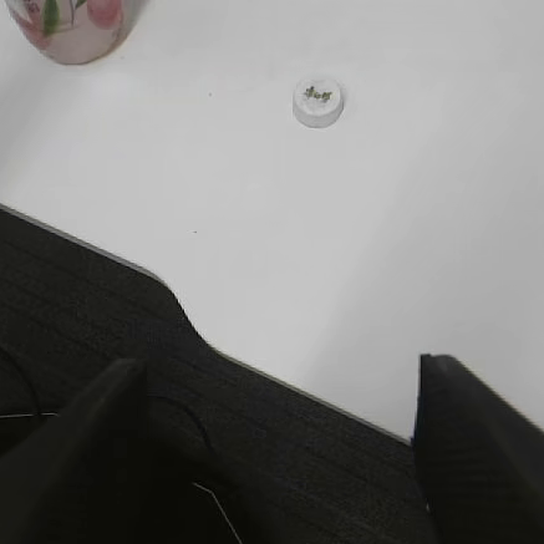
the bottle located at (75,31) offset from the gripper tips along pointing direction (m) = 0.30
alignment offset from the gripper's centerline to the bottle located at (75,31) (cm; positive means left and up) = 12, 5
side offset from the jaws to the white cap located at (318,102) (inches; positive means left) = -1
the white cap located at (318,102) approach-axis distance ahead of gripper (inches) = 11
